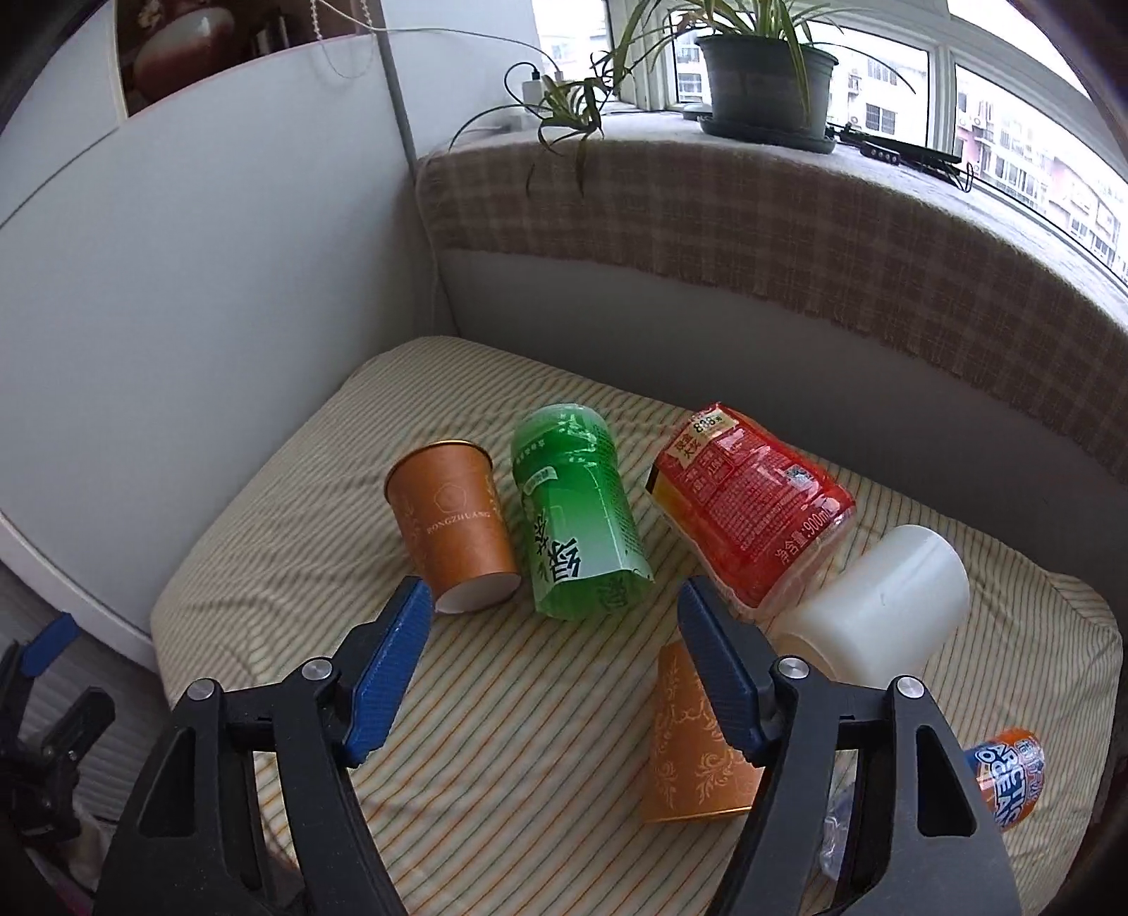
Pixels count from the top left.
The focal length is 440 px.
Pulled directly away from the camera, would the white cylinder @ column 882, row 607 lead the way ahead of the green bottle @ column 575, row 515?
No.

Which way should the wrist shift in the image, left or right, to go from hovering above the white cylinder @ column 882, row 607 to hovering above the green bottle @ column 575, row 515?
Left.

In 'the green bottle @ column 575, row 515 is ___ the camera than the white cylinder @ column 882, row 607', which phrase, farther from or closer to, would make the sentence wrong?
Closer to.

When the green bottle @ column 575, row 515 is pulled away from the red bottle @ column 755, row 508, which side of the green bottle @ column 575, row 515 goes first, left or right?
Left.

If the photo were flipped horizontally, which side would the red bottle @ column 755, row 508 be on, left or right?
Left.

